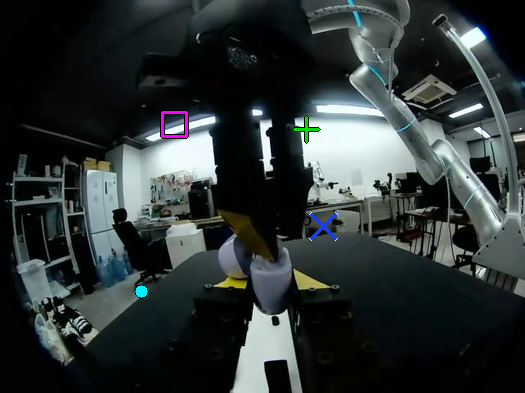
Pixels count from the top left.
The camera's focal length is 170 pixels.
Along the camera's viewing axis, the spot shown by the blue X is 3.12 m out.
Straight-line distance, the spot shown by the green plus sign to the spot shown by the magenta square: 2.55 m.
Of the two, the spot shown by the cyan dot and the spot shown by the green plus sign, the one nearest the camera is the spot shown by the cyan dot.
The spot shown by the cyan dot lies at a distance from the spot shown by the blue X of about 3.15 m.
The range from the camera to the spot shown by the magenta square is 2.60 m.
